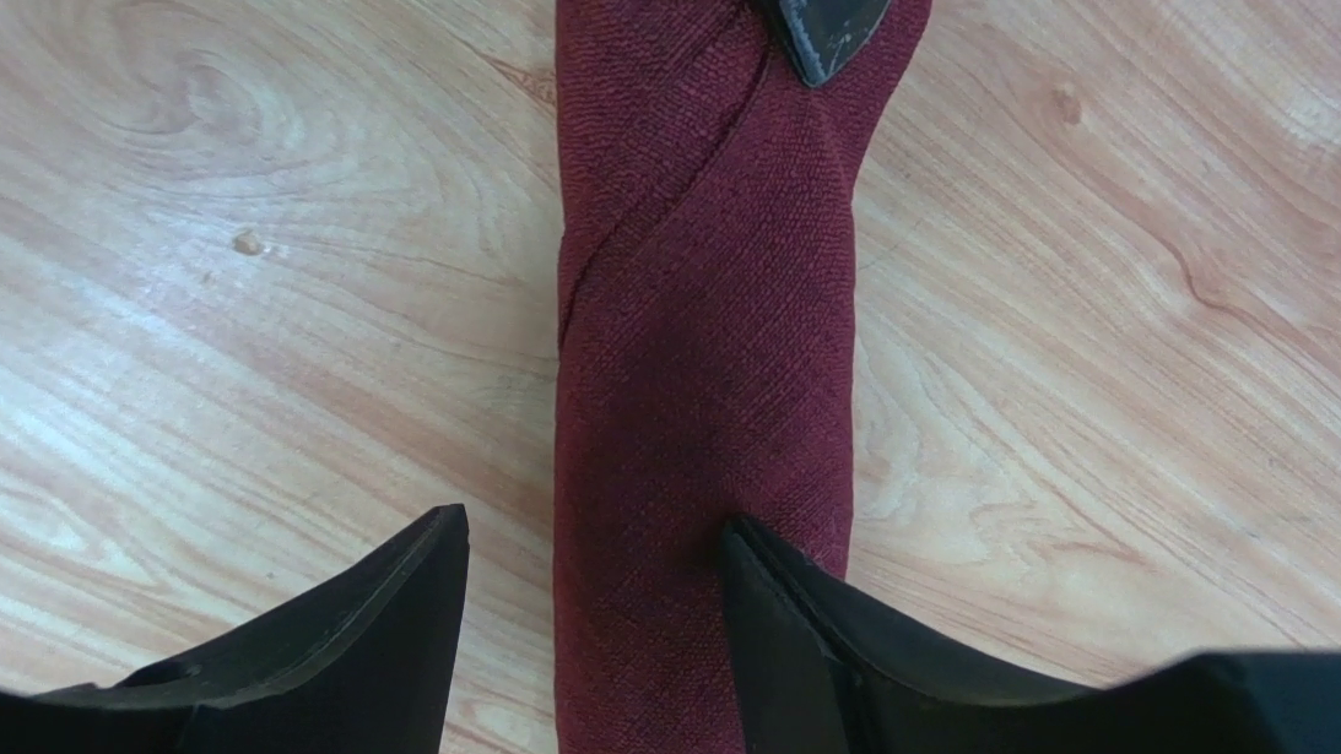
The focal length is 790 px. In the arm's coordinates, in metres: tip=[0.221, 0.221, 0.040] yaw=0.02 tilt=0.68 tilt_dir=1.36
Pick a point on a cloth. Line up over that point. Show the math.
Cloth: pixel (710, 151)
Going straight down, the gripper lands at: (590, 528)
Error right in the image ≈ 0.023 m
Error up in the image ≈ 0.069 m
Image right, in the arm's axes = (cos(yaw), sin(yaw)) = (cos(0.02), sin(0.02)) = (1.000, 0.020)
Image up, in the arm's axes = (-sin(yaw), cos(yaw)) = (-0.020, 1.000)
Move = error right × image right + error up × image up = 0.023 × (1.000, 0.020) + 0.069 × (-0.020, 1.000) = (0.022, 0.069) m
Target = tip + move = (0.221, 0.221) + (0.022, 0.069) = (0.243, 0.290) m
Distance to move = √(0.022² + 0.069²) = 0.072 m
Lined up already (within 0.02 m)? 0.072 ≥ 0.02, so no
